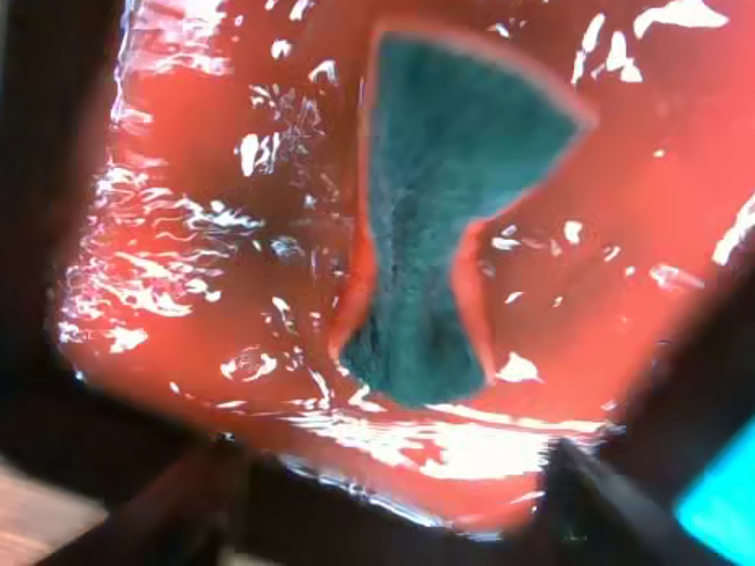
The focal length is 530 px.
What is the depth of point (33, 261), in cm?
15.6
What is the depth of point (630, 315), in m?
0.16
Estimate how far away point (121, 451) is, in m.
0.17
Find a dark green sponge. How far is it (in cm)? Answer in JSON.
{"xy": [473, 126], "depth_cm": 13.5}
